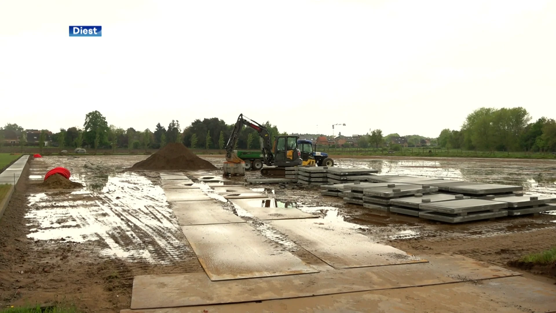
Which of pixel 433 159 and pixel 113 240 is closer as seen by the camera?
pixel 113 240

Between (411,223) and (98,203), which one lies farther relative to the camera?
(98,203)

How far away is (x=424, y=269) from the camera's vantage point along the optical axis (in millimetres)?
6973

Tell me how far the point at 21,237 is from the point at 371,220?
340 inches

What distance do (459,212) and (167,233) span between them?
7.38m

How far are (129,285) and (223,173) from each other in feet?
77.5

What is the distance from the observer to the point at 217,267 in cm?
705

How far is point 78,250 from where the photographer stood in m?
8.36

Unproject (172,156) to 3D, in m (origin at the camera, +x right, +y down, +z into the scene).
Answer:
(-8.69, -0.04, 34.94)

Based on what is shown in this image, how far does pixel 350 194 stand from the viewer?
47.8 feet

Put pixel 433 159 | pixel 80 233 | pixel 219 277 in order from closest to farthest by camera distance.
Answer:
pixel 219 277 < pixel 80 233 < pixel 433 159

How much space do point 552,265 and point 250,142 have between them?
238 ft

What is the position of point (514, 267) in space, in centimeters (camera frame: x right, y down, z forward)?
(405, 189, 727)

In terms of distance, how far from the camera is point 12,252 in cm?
809

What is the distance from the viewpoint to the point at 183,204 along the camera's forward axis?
14.2 metres

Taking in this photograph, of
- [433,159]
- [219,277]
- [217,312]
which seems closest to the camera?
[217,312]

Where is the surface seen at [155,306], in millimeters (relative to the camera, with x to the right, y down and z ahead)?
(-1524, 1863, 5297)

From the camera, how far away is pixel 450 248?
8641 mm

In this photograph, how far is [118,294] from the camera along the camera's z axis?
5.85 metres

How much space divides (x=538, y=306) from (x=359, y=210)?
316 inches

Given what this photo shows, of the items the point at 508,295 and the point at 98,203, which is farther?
the point at 98,203

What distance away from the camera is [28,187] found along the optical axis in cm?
1920

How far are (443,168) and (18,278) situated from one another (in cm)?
3485
